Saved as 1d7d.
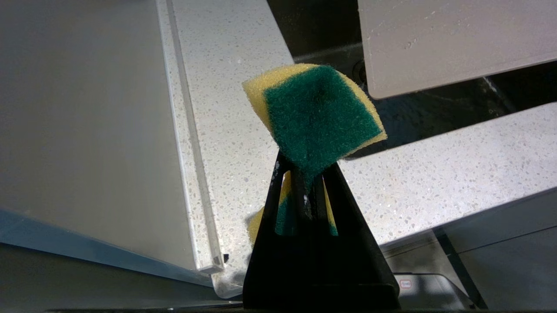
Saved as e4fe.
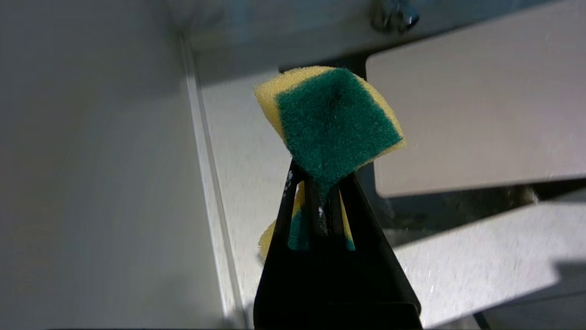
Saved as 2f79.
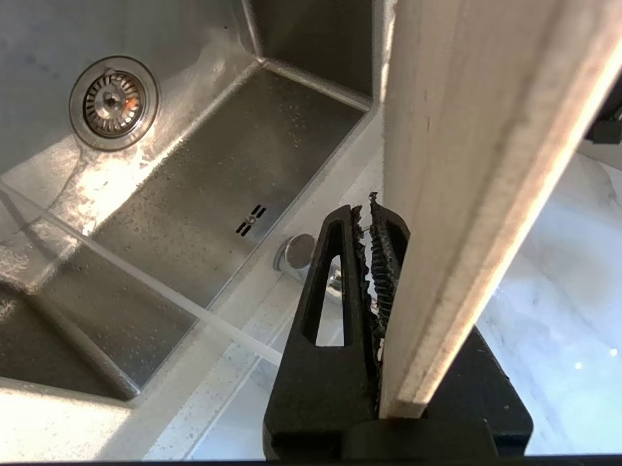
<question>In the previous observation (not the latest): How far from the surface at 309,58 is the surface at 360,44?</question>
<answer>4.5 in</answer>
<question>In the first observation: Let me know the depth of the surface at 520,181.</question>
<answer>Depth: 10.9 in.</answer>
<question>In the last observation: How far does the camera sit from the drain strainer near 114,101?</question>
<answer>Estimated at 19.8 in.</answer>
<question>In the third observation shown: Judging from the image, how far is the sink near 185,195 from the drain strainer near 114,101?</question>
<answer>I get 5.6 in.</answer>
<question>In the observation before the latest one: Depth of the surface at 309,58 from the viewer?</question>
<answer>Somewhere near 23.1 in.</answer>
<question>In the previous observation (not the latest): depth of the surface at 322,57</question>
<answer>The camera is 23.2 in from the surface at 322,57.</answer>
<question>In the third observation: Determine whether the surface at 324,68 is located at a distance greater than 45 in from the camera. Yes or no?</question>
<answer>no</answer>
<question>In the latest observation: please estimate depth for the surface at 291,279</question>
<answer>Somewhere near 21.8 in.</answer>
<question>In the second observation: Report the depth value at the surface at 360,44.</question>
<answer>About 24.2 in.</answer>
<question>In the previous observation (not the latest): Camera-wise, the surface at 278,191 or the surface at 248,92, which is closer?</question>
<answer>The surface at 278,191, by the look of it.</answer>
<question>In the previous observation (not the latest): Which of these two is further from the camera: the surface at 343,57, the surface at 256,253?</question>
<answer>The surface at 343,57 is further away.</answer>
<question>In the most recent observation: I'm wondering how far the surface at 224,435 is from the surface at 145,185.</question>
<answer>About 13.7 in.</answer>
